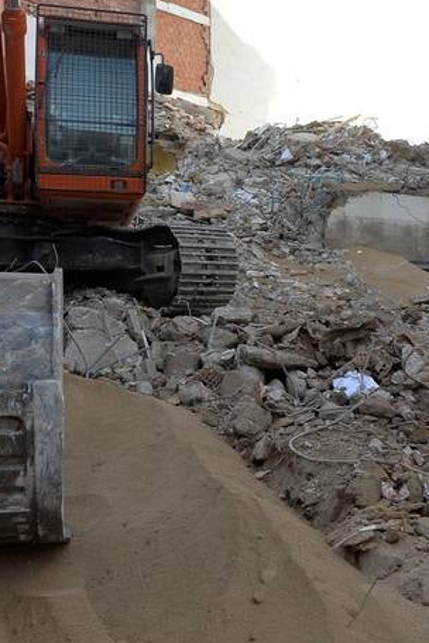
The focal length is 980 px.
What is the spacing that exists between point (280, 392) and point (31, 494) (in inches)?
103

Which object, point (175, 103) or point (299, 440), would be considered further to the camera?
point (175, 103)

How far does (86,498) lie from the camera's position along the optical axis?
4076 millimetres

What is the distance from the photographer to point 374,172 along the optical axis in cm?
1340

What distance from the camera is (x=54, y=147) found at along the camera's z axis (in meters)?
6.76

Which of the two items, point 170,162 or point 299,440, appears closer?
point 299,440

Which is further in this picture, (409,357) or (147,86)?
(147,86)

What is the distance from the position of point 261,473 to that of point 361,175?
9.04 meters

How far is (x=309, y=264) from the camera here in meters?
10.9

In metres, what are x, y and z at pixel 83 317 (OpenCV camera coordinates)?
(-0.84, -0.02, 6.43)

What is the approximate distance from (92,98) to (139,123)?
0.36 meters

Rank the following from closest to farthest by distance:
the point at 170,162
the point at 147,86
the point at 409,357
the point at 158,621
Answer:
the point at 158,621
the point at 409,357
the point at 147,86
the point at 170,162

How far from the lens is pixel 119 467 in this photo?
4384 millimetres

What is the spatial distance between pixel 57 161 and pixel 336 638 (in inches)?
177

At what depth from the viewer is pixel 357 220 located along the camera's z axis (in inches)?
468

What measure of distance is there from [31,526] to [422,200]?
388 inches

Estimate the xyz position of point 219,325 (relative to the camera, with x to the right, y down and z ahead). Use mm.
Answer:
(36, 24, 6747)

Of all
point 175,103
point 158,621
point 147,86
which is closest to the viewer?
point 158,621

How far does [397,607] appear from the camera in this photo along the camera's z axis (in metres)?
3.53

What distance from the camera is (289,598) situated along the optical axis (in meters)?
3.28

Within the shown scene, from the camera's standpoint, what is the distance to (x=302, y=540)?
150 inches

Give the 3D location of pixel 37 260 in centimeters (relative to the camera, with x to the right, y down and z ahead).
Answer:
(-131, -46, 739)

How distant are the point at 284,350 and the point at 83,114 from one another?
2.23 metres
